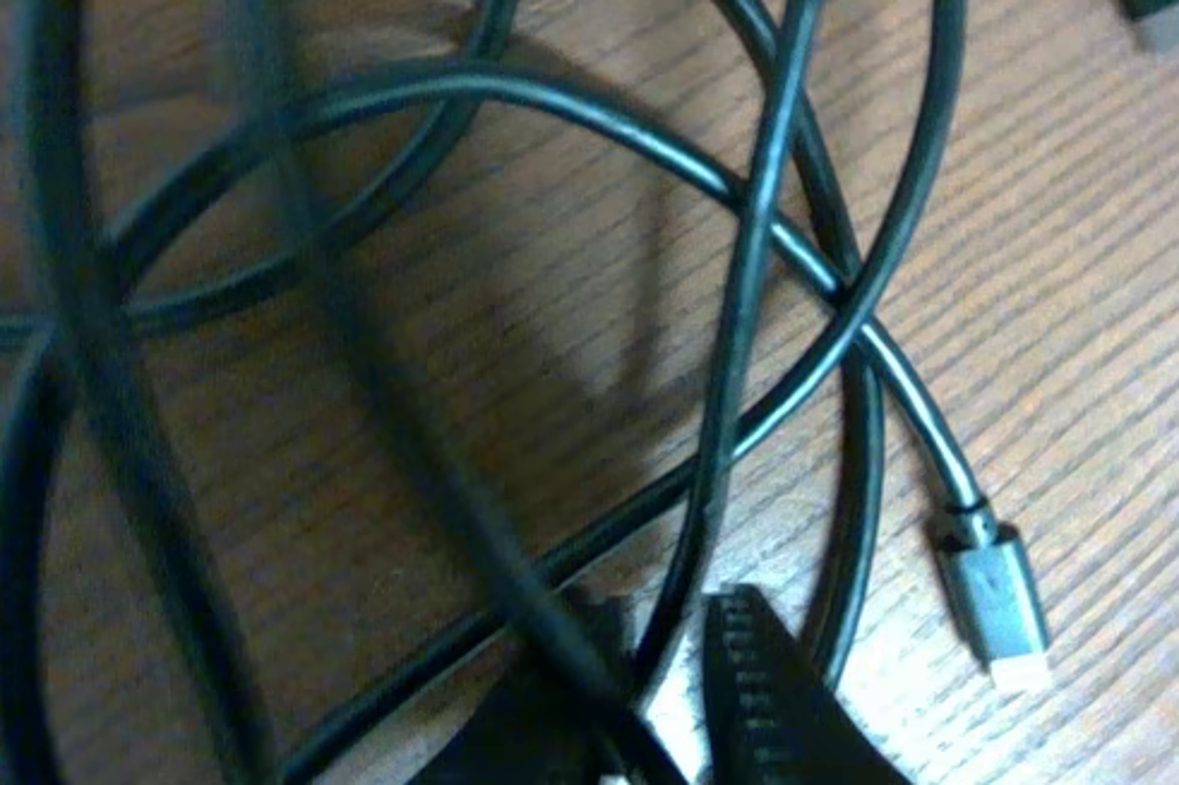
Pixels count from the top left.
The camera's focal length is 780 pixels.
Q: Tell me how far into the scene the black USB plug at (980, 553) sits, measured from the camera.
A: 118 mm.
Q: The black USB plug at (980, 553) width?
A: 12 mm.
